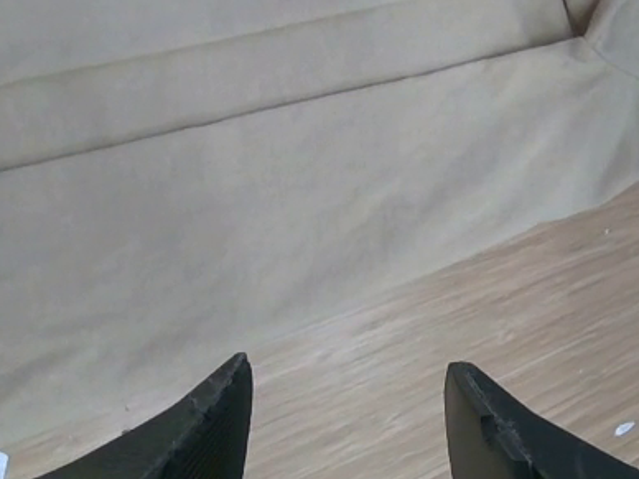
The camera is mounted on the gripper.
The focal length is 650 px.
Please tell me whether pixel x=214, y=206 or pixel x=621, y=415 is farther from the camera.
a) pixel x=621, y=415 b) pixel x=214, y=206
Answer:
a)
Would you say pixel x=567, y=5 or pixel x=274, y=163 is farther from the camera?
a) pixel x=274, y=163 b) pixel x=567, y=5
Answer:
b)
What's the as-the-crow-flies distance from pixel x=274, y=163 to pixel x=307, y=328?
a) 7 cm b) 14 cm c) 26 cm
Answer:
a)
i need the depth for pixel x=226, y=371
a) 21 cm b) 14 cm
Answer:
b)
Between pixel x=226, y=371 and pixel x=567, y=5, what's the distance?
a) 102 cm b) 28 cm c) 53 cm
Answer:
b)
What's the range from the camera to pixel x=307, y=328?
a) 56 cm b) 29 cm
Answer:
b)
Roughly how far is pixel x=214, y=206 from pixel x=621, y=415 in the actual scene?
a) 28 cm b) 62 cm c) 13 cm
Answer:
a)
